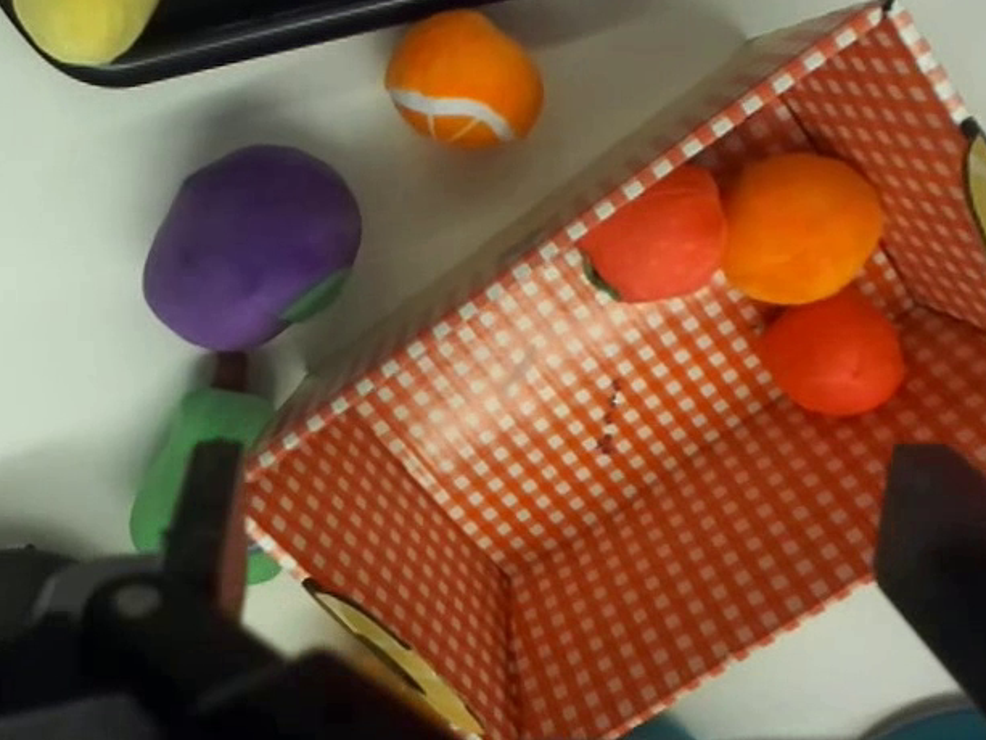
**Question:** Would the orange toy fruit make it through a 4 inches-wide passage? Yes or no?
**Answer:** yes

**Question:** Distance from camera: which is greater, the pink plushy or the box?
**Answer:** box

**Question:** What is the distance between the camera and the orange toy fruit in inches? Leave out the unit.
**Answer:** 16.5

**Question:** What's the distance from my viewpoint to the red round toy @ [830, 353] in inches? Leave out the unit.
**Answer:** 17.2

